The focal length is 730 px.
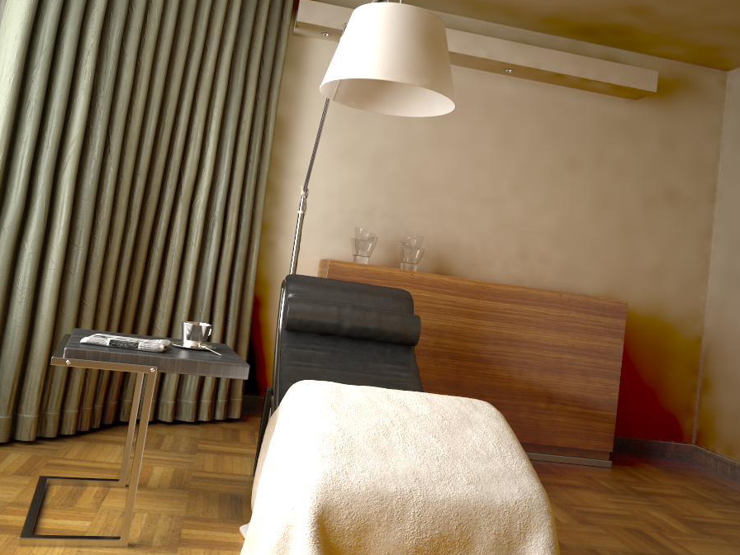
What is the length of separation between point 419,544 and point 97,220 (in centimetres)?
207

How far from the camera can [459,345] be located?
3874 mm

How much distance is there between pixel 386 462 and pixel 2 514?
121 centimetres

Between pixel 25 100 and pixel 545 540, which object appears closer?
pixel 545 540

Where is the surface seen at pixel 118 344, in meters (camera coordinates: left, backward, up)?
(0.73, -2.15, -0.19)

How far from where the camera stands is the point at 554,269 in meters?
4.44

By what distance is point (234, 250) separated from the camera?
149 inches

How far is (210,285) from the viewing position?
3634mm

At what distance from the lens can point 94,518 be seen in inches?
89.1

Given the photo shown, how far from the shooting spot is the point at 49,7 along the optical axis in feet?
9.05

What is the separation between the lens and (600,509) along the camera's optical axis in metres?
3.18

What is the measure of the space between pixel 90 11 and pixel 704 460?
4.16 m

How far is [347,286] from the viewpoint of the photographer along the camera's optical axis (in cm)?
322

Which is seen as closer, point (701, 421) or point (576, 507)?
point (576, 507)

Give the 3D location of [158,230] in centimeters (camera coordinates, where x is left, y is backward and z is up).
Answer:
(100, -342, 22)

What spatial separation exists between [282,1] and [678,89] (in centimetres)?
258

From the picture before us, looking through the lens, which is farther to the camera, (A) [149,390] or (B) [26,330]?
(B) [26,330]

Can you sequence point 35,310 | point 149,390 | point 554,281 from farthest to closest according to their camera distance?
point 554,281, point 35,310, point 149,390

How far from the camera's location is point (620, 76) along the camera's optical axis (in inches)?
167

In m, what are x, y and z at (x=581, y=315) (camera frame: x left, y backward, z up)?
(-1.15, -4.00, -0.20)

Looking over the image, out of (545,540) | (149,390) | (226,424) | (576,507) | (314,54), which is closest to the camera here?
(545,540)

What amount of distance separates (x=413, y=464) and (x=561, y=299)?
2.41 m

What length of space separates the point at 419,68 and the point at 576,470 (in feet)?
8.29
